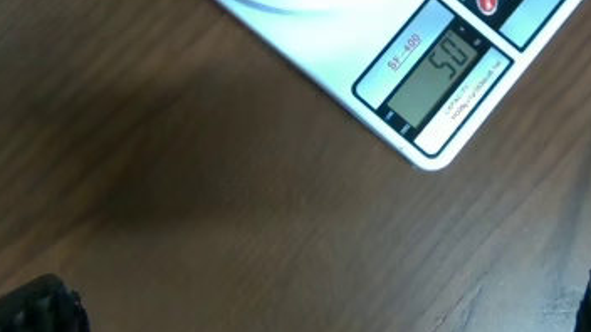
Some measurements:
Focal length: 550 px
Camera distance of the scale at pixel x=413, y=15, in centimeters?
The range from the camera to the scale at pixel x=413, y=15 is 27.9 centimeters.
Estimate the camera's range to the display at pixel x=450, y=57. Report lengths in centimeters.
The depth of the display at pixel x=450, y=57 is 27.8 centimeters.
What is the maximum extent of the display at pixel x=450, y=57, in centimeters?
The object referred to as the display at pixel x=450, y=57 is roughly 5.1 centimeters long.
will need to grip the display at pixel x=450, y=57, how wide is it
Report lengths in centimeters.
From the image, the width of the display at pixel x=450, y=57 is estimated at 2.0 centimeters.
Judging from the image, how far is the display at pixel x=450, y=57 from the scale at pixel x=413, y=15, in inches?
distance from the display at pixel x=450, y=57 to the scale at pixel x=413, y=15 is roughly 1.1 inches
